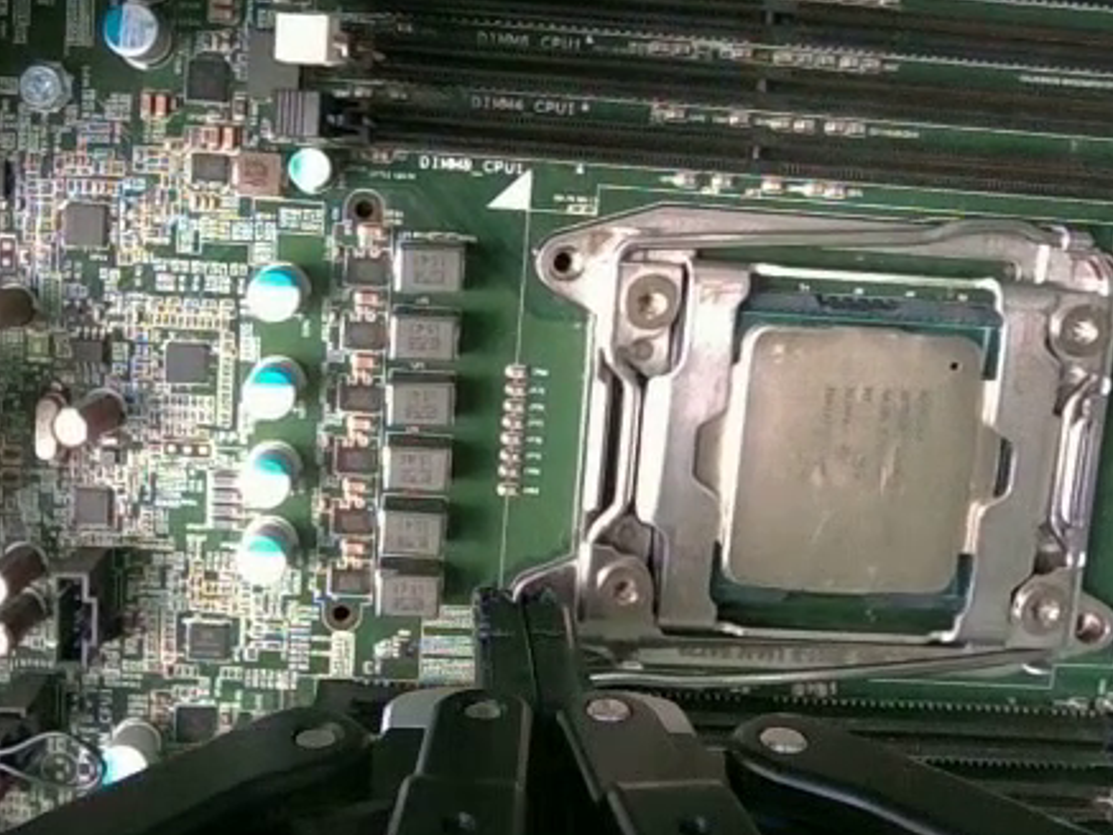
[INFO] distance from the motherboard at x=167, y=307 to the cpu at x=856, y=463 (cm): 11.4
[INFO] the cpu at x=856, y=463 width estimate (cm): 4.1
